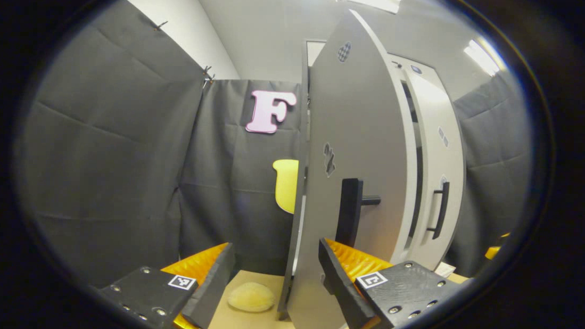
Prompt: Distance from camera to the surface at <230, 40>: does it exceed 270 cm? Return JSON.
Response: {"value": false}

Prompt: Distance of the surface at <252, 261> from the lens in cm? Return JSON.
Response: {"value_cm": 76.7}

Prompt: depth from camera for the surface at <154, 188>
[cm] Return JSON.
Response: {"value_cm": 57.7}

